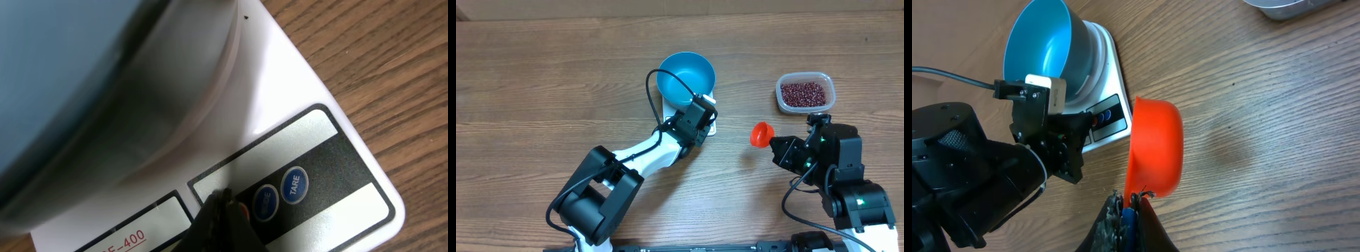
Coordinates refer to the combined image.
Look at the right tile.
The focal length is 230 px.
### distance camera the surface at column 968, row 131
0.177 metres

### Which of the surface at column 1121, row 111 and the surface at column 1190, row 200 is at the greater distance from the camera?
the surface at column 1121, row 111

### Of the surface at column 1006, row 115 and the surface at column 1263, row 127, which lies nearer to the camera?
the surface at column 1263, row 127

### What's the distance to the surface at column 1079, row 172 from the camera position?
0.280 metres

